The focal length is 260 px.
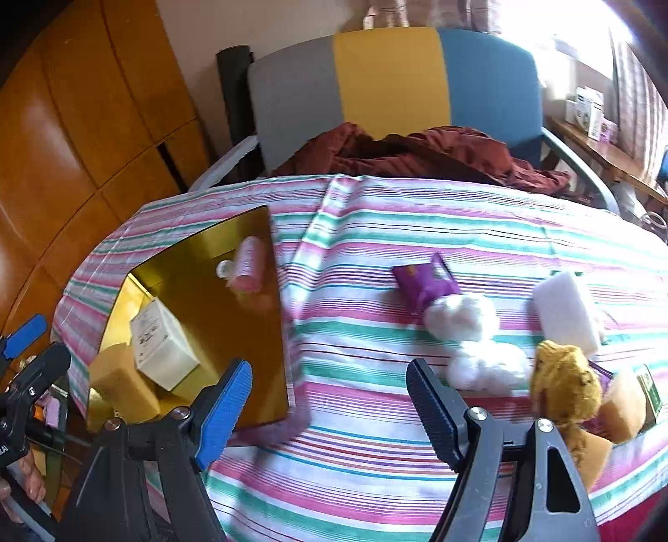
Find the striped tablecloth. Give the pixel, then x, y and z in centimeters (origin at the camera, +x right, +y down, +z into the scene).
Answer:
[376, 225], at (6.4, -8.8, 33.2)

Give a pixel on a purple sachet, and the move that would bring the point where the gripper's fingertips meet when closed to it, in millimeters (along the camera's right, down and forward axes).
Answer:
[424,284], offset (88, -43, 96)

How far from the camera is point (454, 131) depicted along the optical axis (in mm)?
443

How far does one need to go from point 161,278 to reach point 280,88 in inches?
33.41

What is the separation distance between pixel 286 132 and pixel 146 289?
31.88 inches

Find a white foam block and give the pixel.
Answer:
(566, 311)

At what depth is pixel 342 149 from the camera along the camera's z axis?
1.763 ft

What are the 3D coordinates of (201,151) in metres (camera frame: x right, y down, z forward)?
(-0.707, -0.784, 1.158)

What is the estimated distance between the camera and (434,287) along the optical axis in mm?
224

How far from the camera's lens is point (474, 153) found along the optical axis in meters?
0.410

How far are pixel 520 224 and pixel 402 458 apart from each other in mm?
339

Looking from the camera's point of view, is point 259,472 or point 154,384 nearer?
point 259,472

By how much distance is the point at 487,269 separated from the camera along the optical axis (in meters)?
0.255

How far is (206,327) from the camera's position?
286 mm

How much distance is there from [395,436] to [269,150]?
1.075m

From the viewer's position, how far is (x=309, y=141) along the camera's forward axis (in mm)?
558

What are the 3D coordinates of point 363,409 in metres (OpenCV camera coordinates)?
(0.028, 0.096, 0.192)

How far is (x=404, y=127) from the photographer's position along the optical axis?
28.80 inches

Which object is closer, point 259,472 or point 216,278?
point 259,472
